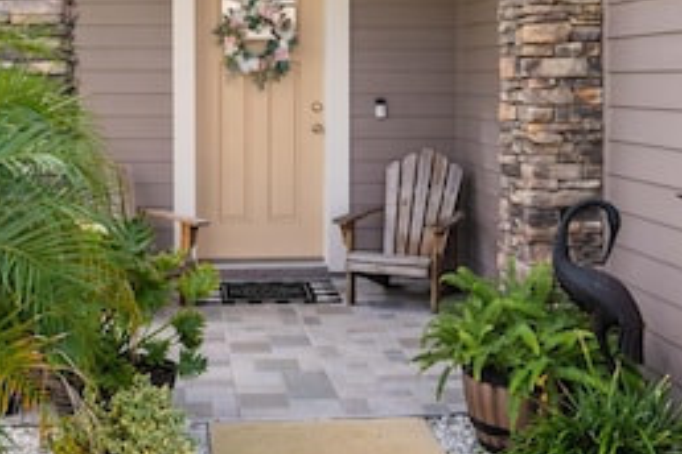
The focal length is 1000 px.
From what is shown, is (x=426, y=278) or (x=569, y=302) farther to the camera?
(x=426, y=278)

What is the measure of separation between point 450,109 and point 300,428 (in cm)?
300

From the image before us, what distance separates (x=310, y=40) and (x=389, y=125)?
0.75 metres

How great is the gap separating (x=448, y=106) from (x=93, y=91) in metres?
2.26

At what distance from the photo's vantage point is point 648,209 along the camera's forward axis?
3.91m

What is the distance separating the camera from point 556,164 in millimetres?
4223

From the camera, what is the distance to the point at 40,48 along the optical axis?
10.6ft

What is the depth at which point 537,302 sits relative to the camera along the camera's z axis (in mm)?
3688

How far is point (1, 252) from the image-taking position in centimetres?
222

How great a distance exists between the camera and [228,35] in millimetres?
6242

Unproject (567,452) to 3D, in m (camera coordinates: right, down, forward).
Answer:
(0.67, 0.66, 3.17)

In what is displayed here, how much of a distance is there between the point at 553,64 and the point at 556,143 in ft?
1.08

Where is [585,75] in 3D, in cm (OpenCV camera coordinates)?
(101, -64, 419)

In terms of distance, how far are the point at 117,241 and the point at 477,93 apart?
131 inches

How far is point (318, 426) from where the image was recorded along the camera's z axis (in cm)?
402

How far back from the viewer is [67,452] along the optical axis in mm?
2757

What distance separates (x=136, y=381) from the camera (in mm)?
3369

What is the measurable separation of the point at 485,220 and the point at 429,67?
113cm

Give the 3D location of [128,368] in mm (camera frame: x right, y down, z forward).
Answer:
(-736, 479, 3472)
